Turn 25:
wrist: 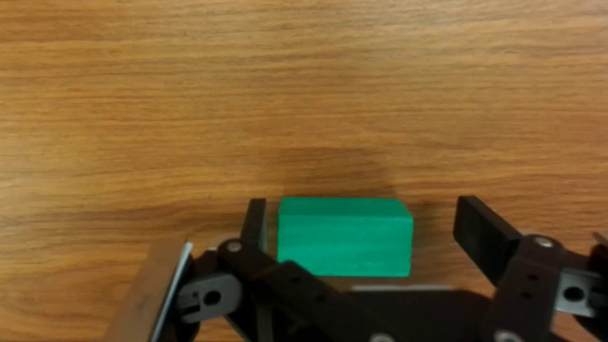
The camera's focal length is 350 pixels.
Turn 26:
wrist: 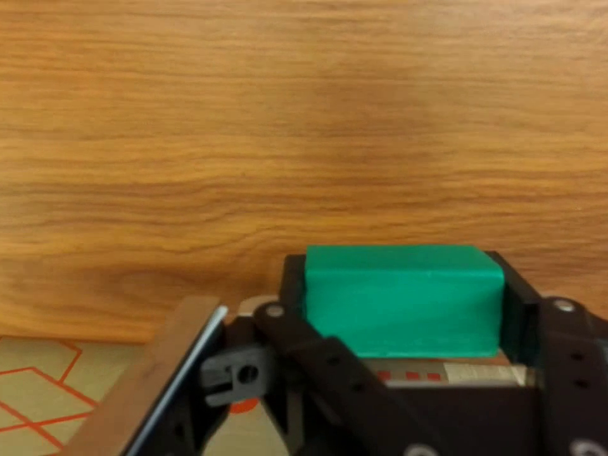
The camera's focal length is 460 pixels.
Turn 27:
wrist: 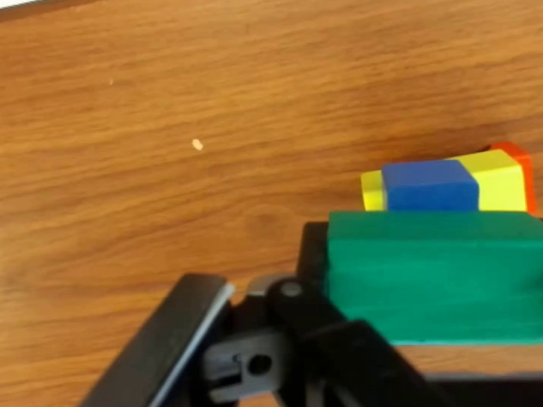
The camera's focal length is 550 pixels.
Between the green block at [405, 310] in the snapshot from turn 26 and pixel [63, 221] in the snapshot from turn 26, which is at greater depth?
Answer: pixel [63, 221] in the snapshot from turn 26
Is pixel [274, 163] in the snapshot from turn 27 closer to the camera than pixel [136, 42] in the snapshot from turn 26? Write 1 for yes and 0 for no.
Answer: 0
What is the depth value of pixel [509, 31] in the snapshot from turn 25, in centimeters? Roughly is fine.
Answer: 17
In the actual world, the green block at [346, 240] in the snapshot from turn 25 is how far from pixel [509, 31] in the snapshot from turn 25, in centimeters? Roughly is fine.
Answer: 13
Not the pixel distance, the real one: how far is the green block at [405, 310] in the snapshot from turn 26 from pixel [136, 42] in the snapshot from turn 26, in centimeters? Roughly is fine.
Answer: 16
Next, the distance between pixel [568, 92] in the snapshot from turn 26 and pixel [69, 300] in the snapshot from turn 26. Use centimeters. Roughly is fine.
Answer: 25
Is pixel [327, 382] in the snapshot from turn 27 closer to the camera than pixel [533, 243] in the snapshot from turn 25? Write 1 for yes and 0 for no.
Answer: 1
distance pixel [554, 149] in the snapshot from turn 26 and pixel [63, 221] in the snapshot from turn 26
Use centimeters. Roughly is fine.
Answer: 23
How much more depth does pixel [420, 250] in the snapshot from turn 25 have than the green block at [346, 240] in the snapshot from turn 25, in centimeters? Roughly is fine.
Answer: 3
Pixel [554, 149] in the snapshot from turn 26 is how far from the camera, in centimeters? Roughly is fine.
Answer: 20
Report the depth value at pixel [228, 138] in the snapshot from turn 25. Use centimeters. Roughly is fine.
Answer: 18
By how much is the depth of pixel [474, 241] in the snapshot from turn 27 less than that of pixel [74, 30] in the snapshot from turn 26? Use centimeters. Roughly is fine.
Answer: 6
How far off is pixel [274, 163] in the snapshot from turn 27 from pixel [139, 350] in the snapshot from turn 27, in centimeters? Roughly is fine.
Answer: 18
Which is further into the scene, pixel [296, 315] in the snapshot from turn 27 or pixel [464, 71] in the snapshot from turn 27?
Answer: pixel [464, 71] in the snapshot from turn 27
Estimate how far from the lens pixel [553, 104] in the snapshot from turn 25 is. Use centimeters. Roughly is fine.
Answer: 17
